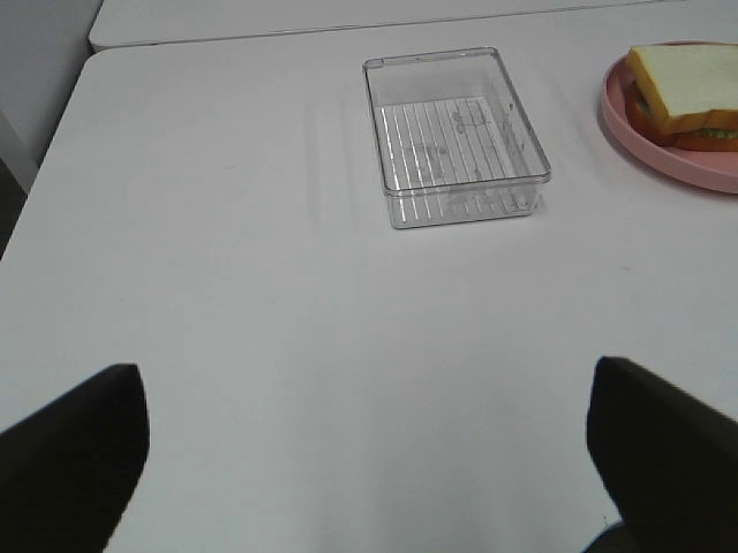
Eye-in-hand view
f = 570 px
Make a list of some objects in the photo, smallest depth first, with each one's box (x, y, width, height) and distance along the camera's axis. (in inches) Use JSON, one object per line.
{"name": "pink plate", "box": [601, 56, 137, 138], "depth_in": 18.5}
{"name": "sandwich", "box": [625, 44, 113, 108], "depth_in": 19.9}

